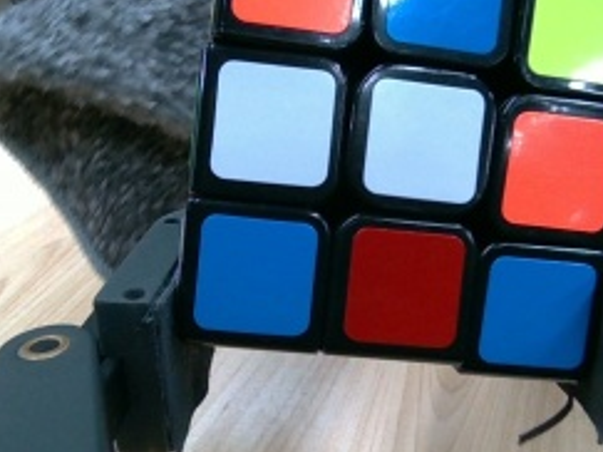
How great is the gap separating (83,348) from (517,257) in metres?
0.062

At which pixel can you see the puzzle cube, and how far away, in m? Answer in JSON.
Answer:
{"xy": [408, 145], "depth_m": 0.076}

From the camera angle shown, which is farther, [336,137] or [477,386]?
[477,386]

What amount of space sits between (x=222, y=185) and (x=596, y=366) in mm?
63

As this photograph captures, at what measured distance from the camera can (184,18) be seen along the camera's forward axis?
0.128 meters

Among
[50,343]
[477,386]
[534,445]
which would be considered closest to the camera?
[50,343]

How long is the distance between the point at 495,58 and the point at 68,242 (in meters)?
0.281

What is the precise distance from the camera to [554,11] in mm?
75

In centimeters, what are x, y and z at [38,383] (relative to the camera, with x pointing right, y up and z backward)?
(-3.1, -1.9, -6.3)

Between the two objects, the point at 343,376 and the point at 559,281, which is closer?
the point at 559,281

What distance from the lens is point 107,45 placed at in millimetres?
129

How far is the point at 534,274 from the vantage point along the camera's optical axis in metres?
0.079

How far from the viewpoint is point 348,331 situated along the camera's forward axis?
0.260 ft

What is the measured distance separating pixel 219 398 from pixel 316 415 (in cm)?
4.0

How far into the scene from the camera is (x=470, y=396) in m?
0.223

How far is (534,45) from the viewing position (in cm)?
7.6

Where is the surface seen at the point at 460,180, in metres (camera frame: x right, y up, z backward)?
(0.023, 0.007, -0.077)

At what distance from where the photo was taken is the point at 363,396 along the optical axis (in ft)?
0.728
